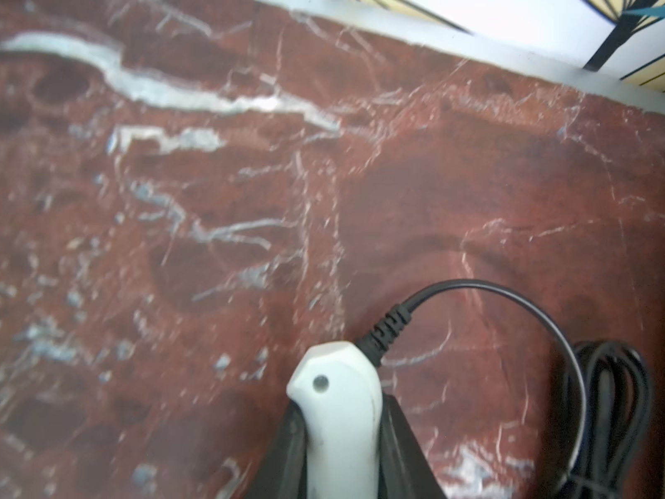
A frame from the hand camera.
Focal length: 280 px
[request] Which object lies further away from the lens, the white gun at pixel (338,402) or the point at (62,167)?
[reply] The point at (62,167)
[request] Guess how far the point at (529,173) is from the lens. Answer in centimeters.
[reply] 12.8 cm
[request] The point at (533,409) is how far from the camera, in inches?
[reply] 4.5 in
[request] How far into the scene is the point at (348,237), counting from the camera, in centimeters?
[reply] 11.1 cm
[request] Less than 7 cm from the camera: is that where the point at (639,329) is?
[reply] No
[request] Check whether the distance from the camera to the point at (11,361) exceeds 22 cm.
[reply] No
